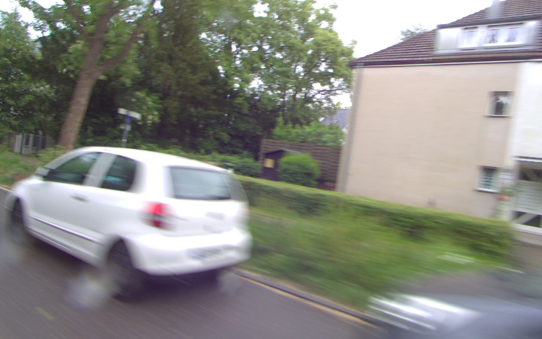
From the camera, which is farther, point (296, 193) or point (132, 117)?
point (132, 117)

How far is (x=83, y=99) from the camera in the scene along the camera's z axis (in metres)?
10.3

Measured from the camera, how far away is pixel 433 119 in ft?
41.9

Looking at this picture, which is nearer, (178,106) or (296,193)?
(296,193)

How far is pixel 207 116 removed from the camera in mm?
20358

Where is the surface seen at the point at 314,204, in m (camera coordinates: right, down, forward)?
(1.26, 0.98, 9.65)

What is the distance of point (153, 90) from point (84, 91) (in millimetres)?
8900

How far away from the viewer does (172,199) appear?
3589 mm

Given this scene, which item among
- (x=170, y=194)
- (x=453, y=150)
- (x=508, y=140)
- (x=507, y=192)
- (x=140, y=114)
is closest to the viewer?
(x=170, y=194)

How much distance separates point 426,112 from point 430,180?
259cm

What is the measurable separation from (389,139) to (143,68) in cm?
1406

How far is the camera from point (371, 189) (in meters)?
14.1

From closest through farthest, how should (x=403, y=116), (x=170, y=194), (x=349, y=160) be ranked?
(x=170, y=194) < (x=403, y=116) < (x=349, y=160)

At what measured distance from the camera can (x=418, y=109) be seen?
43.1 feet

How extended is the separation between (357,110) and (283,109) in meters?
14.1

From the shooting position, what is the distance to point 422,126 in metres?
13.0

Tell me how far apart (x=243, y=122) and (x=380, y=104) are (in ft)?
41.0

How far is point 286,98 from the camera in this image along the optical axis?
3124 cm

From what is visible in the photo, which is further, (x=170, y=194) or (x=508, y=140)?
(x=508, y=140)

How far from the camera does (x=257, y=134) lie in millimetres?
25351

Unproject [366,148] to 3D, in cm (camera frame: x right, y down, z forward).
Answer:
(415, -87, 1437)

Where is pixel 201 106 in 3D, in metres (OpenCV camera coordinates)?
(-4.29, -3.79, 21.28)

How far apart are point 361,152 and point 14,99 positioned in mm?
25010
